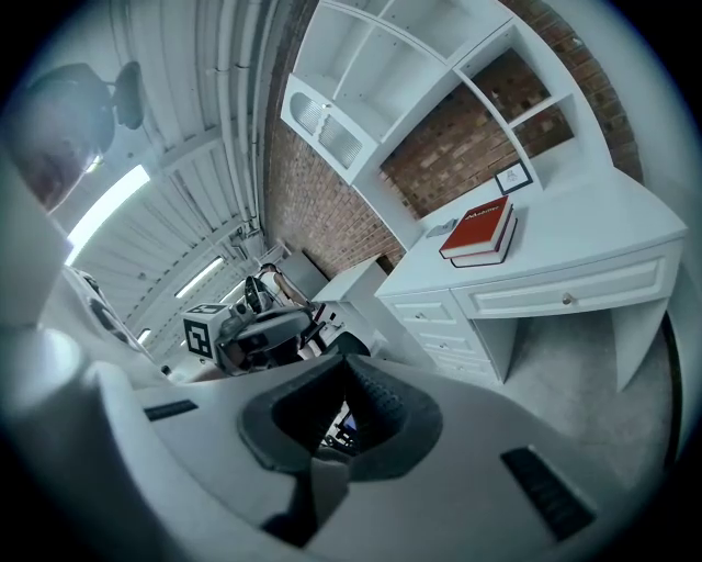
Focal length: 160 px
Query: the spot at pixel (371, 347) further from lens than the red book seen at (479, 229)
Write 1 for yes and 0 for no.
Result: 1
